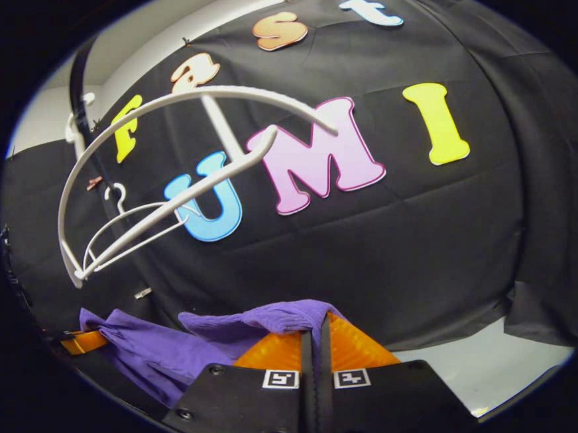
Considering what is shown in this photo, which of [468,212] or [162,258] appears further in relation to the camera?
[162,258]

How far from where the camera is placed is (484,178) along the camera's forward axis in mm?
429

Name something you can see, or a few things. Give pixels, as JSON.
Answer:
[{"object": "pale floor strip", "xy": [485, 369]}, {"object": "purple garment", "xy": [152, 347]}, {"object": "smaller hanger", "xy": [120, 208]}]

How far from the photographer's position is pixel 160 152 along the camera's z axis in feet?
2.25

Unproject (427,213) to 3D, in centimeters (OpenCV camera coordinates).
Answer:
(39.0, -1.0, 50.9)

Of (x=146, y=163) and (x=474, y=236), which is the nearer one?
(x=474, y=236)

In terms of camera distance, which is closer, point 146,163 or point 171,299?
point 146,163

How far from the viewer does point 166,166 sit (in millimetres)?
690

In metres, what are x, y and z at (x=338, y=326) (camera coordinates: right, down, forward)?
(0.028, 0.077, 0.110)

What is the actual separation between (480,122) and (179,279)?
134.4 centimetres

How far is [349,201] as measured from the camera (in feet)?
1.82

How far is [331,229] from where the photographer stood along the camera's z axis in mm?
592

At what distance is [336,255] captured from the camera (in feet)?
2.01

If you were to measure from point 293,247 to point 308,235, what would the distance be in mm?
67

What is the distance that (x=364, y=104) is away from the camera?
1.578 feet

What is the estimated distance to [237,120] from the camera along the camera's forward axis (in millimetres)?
588

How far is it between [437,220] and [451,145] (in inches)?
10.26

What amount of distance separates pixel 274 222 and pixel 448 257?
1.896ft
